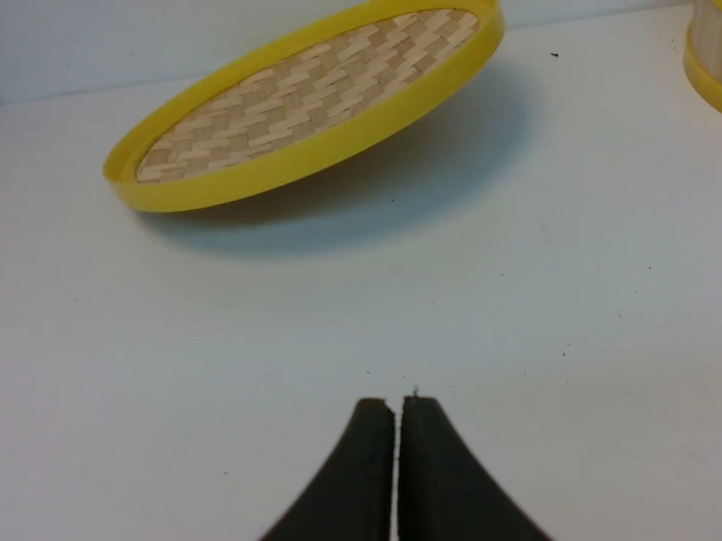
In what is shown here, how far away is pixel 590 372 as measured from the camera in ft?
0.94

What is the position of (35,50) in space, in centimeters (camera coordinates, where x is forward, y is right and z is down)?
(56.5, -26.4, -17.9)

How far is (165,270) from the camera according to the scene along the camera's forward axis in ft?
1.25

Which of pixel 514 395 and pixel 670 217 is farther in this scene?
pixel 670 217

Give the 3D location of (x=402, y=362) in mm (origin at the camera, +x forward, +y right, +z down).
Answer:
(306, 19, 42)

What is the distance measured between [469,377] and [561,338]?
4.7cm

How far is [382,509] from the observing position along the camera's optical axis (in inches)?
3.29

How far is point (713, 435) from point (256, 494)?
0.18m

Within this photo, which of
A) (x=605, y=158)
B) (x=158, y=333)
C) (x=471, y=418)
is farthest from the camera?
(x=605, y=158)

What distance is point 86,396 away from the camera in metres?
0.32

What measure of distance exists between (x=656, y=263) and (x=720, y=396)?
0.08 meters

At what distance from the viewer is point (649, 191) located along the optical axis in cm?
37.2

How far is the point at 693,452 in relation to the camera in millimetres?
254

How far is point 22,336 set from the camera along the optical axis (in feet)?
1.17

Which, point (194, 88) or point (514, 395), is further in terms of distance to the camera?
point (194, 88)

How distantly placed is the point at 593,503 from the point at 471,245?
0.15 metres

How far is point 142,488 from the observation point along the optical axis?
0.28 m

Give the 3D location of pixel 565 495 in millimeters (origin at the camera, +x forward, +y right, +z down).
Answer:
(249, 76, 83)

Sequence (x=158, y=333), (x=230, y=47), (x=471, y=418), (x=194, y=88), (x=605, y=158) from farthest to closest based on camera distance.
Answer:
(x=230, y=47) → (x=194, y=88) → (x=605, y=158) → (x=158, y=333) → (x=471, y=418)

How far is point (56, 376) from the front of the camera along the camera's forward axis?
332mm

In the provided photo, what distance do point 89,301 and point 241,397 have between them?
0.12m

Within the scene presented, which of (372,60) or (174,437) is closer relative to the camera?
(174,437)

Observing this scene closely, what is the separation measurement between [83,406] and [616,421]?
0.23 m
